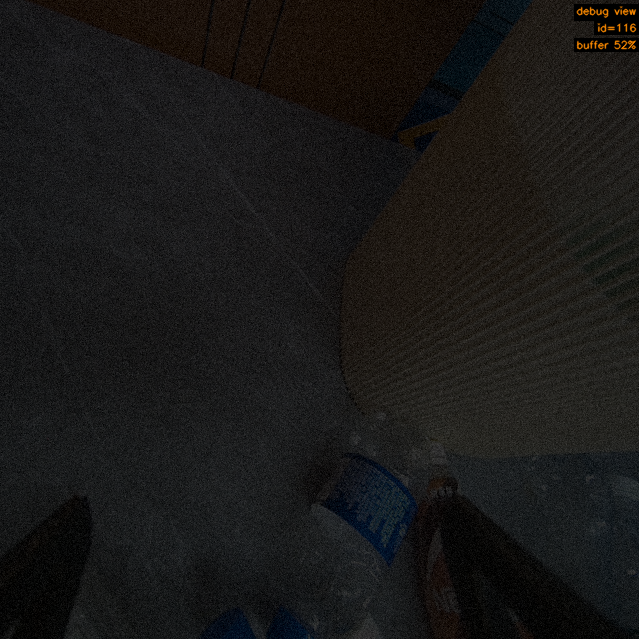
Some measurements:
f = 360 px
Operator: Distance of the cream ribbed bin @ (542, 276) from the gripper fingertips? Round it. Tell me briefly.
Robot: It's 15 cm.
